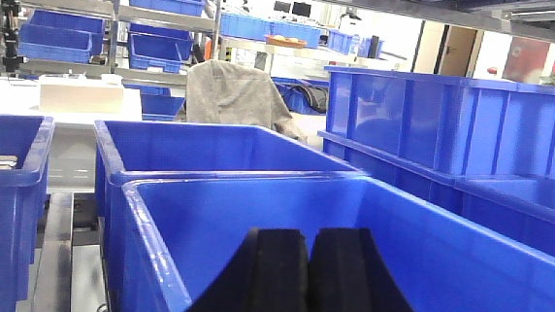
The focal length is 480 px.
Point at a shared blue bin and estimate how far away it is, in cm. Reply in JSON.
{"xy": [460, 126], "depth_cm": 77.3}
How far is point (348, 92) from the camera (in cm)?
107.8
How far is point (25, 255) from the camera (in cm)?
51.6
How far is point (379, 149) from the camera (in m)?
0.938
